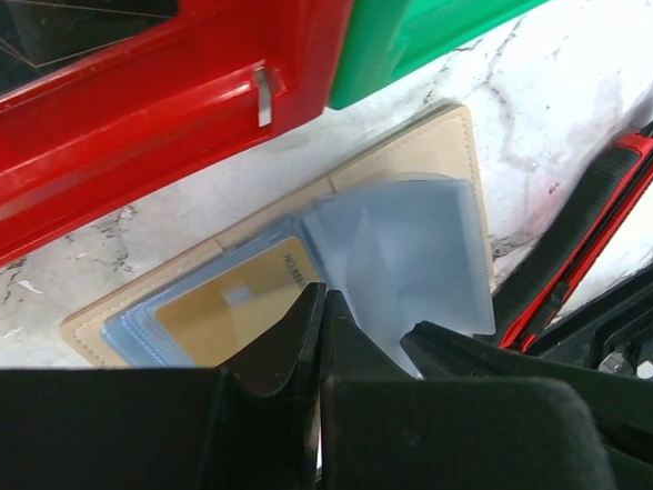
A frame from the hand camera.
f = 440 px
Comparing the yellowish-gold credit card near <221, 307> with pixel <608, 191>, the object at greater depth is pixel <608, 191>.
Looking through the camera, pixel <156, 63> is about 9.7 centimetres away.
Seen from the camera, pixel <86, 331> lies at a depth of 14.4 centimetres.
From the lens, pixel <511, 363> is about 13.3 centimetres away.
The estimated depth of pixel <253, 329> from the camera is 16.1 centimetres.
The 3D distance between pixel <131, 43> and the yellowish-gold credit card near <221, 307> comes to 8.4 centimetres.
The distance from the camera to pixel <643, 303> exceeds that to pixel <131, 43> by 19.3 centimetres.
